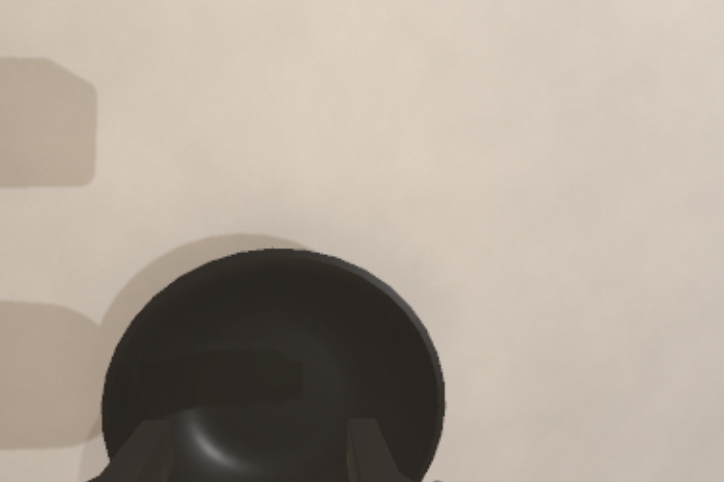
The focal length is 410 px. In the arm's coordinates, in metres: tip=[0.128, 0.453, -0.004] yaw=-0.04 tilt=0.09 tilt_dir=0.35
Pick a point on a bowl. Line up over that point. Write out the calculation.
Bowl: at (272, 398)
Going straight down, the gripper lands at: (261, 388)
Error right in the picture ≈ 0.005 m
Error up in the picture ≈ -0.005 m
Picture right, in the arm's axes = (cos(yaw), sin(yaw)) = (cos(-0.04), sin(-0.04)) = (0.999, -0.040)
Picture up, in the arm's axes = (-sin(yaw), cos(yaw)) = (0.040, 0.999)
Move = error right × picture right + error up × picture up = 0.005 × (0.999, -0.040) + (-0.005) × (0.040, 0.999) = (0.005, -0.005) m
Goal = tip + move = (0.128, 0.453) + (0.005, -0.005) = (0.133, 0.448) m
Distance to move = √(0.005² + (-0.005)²) = 0.007 m
Lined up to begin with (within 0.02 m)? 0.007 < 0.02, so yes
